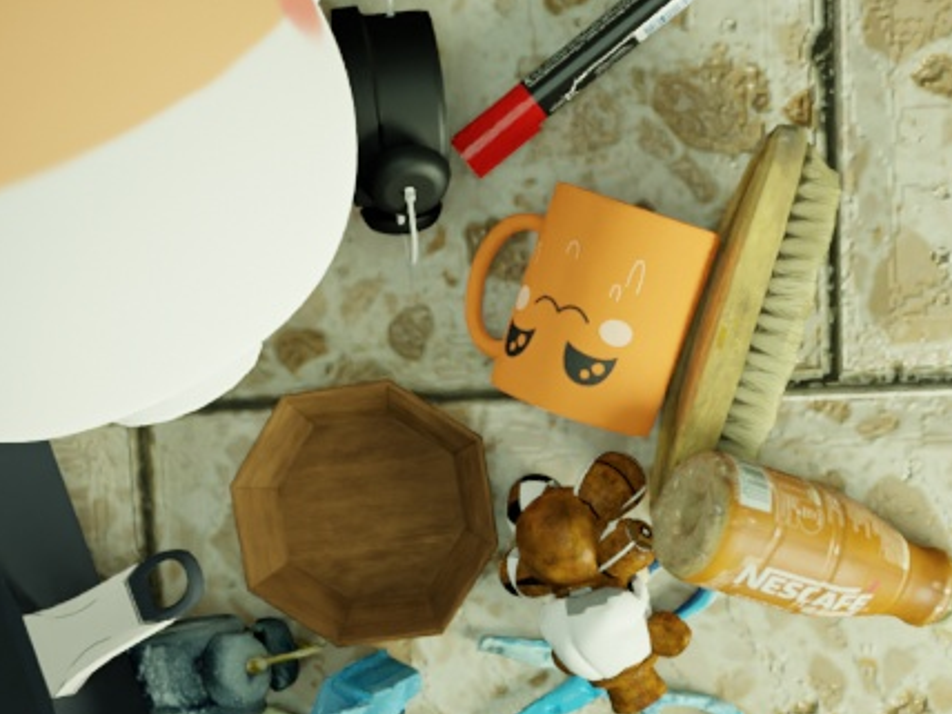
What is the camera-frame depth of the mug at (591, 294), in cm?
93.3
